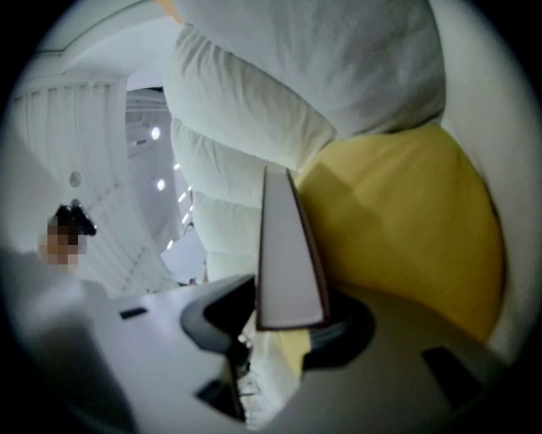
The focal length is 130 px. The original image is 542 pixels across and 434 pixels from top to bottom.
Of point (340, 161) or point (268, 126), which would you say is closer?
point (340, 161)

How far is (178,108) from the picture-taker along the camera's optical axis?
17.1 centimetres

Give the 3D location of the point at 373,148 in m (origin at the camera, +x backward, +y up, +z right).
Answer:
(-0.082, 0.052, 0.079)

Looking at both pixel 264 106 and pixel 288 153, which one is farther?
pixel 288 153

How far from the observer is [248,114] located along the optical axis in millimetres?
141

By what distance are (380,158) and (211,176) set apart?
0.957 ft

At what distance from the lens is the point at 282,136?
164 millimetres

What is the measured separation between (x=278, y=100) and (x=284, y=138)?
2.05 inches

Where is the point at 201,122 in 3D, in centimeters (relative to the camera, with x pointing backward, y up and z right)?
(-17.7, 15.7, -12.5)

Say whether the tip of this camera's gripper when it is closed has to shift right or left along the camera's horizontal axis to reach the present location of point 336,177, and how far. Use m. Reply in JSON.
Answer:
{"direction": "right", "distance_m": 0.063}

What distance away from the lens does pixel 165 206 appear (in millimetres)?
4676

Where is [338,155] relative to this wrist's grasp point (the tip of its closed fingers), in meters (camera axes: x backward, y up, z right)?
(-0.010, 0.112, 0.072)

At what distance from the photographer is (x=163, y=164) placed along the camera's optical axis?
4423 mm

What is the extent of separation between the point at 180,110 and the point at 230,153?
0.14 meters

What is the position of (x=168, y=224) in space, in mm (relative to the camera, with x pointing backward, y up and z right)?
(-4893, -489, -4801)

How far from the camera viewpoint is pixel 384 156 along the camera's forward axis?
7.1cm

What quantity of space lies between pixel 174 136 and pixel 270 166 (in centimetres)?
26.9

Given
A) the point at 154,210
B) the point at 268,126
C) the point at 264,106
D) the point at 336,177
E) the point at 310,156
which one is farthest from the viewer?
the point at 154,210

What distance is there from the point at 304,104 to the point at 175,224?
6.94 metres

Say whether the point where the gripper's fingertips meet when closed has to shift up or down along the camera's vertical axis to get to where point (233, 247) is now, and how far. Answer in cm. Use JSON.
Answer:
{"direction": "down", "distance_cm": 4.1}

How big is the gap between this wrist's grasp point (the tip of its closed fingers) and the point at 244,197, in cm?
21.0

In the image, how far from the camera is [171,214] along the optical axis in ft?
16.40

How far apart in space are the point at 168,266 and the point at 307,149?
5414mm

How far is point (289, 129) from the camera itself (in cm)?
15.3

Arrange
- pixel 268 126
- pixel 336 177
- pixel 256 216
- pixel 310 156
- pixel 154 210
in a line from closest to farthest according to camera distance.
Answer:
pixel 336 177, pixel 268 126, pixel 310 156, pixel 256 216, pixel 154 210

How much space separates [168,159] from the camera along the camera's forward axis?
462.4 cm
